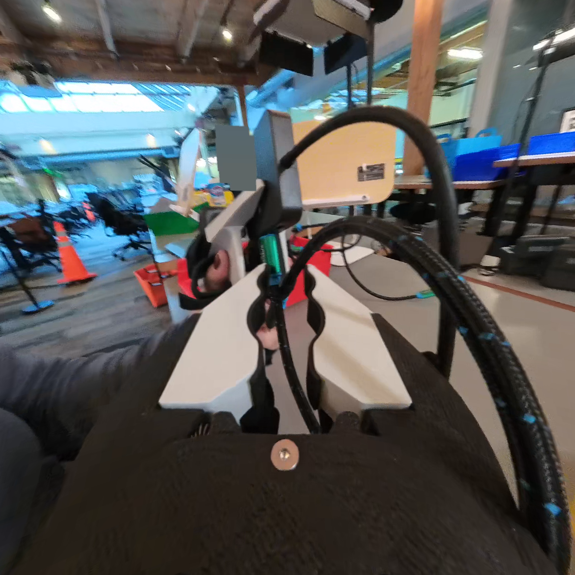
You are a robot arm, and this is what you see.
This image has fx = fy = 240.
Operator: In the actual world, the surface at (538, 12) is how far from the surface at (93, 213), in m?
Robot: 6.842 metres or so.
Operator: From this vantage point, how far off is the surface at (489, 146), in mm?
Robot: Close to 1818 millimetres.
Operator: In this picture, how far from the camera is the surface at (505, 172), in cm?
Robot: Roughly 151.7 centimetres.
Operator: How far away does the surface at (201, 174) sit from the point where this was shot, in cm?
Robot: Somewhere near 433.8 centimetres.
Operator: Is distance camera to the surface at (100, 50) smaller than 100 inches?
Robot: no
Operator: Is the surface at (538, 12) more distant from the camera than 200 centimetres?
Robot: yes
